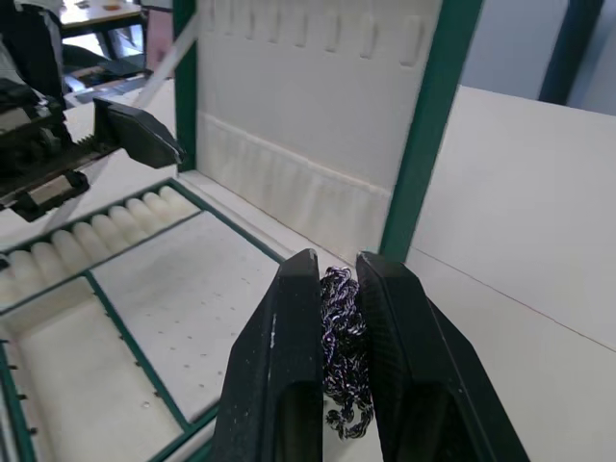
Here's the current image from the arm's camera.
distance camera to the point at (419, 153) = 7.9 in.
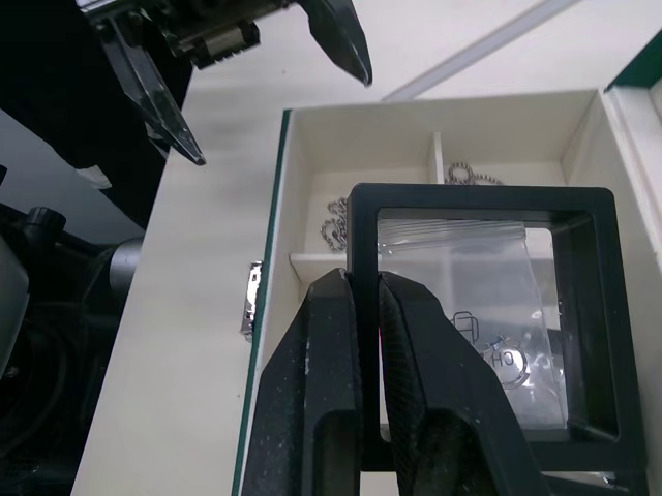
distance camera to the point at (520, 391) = 3.9 in.
